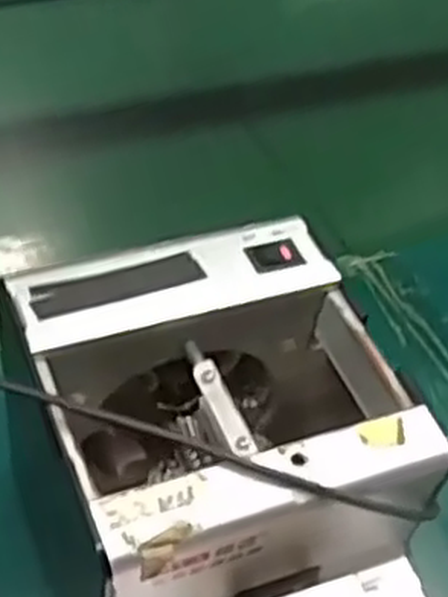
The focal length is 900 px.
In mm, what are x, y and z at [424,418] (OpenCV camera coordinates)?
(68, 41, 305)

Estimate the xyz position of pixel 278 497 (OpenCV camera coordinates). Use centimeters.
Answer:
(1.7, 6.3, 27.9)

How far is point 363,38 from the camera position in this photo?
1.373 metres

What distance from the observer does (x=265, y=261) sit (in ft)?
1.141

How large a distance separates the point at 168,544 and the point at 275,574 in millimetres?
82

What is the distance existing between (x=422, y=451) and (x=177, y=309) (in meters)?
0.102

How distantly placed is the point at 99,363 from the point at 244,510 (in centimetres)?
8.9

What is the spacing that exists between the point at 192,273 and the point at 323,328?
58 mm

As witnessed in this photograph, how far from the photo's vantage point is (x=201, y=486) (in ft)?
0.909

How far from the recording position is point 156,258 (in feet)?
1.124

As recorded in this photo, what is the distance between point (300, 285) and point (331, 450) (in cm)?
7.5

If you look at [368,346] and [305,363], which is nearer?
[368,346]

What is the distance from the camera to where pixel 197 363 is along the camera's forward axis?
1.087 feet

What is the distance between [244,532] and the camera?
27.5 centimetres

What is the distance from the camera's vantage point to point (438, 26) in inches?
53.36

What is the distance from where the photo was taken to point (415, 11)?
1.347 m

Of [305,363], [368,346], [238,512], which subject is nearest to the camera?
[238,512]

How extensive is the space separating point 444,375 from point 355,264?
0.326 ft

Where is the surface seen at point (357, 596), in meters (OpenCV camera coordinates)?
(0.047, 0.104, 0.305)

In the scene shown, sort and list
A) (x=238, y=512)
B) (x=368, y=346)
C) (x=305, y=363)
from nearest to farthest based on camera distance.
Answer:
(x=238, y=512)
(x=368, y=346)
(x=305, y=363)

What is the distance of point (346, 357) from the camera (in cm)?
34.4
